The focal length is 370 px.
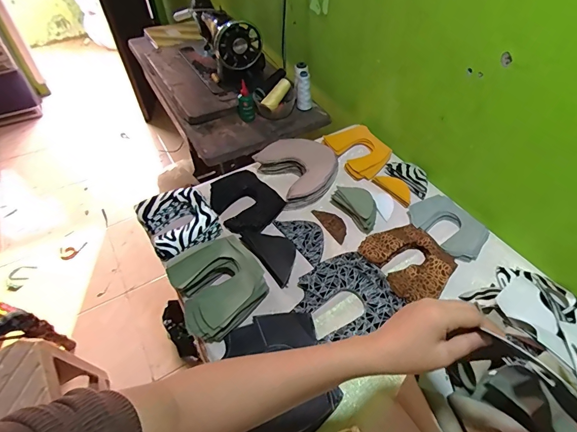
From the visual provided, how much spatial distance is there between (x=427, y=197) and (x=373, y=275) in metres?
0.243

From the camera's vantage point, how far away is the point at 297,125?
1.034m

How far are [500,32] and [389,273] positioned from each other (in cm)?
45.7

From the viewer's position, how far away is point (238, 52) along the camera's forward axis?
1.030m

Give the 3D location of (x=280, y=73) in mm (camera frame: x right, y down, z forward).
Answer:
(-22, -427, 1080)

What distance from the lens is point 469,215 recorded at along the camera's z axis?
749 millimetres

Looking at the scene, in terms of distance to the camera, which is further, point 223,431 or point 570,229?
point 570,229

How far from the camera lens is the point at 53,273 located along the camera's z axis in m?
1.641

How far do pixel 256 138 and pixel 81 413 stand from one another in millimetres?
846

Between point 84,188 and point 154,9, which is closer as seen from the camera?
point 84,188

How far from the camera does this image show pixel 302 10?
1.013m

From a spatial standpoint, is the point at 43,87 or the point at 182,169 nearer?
the point at 182,169

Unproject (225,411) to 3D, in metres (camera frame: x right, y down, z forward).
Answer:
(-0.055, 0.175, 0.351)

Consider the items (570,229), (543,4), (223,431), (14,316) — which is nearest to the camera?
(223,431)

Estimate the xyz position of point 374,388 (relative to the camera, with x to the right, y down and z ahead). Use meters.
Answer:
(0.134, 0.262, 0.573)

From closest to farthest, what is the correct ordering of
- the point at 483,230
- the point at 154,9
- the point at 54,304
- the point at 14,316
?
the point at 483,230 < the point at 14,316 < the point at 54,304 < the point at 154,9

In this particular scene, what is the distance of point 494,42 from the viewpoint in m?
0.575

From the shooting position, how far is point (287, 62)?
3.915ft

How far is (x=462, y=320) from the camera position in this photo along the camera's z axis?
13.56 inches

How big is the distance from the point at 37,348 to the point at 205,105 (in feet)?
2.491

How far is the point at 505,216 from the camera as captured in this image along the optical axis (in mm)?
710

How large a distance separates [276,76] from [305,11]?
0.199 metres

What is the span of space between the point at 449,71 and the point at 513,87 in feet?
0.425
